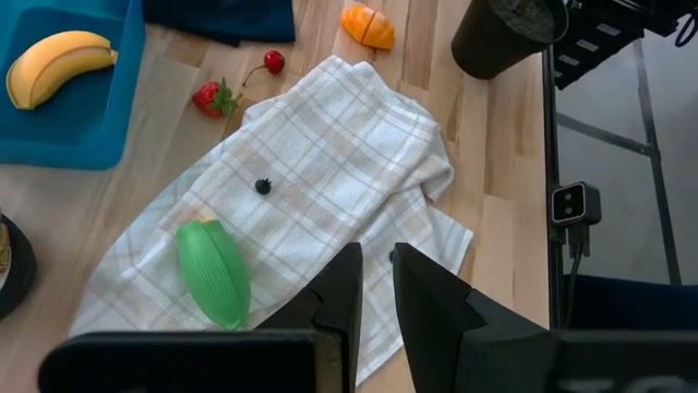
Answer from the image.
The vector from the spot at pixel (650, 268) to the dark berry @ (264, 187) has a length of 2004mm.
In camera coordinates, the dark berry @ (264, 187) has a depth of 326mm.
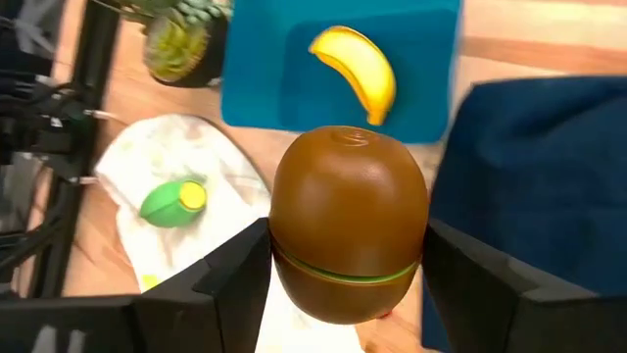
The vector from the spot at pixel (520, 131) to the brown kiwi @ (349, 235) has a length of 170mm.
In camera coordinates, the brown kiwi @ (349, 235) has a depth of 84mm.
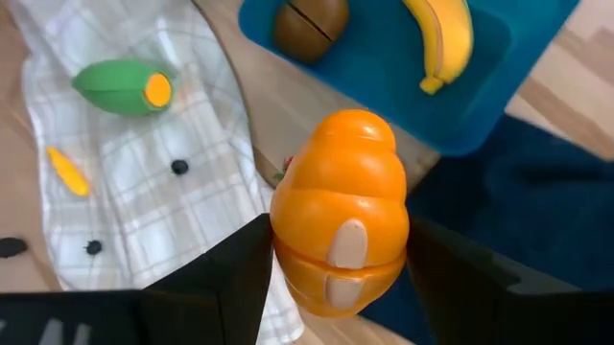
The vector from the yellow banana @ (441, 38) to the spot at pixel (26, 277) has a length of 505mm.
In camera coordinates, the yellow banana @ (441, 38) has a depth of 219mm.
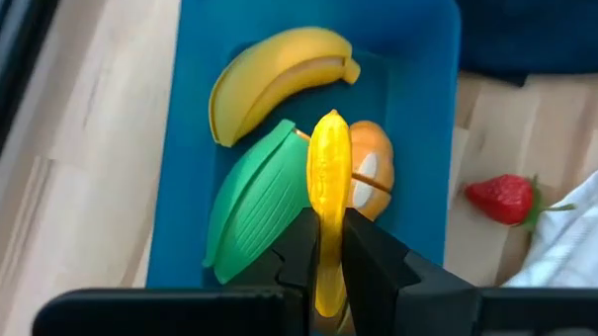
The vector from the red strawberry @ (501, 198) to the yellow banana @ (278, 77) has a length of 150mm.
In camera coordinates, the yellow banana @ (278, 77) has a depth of 176mm.
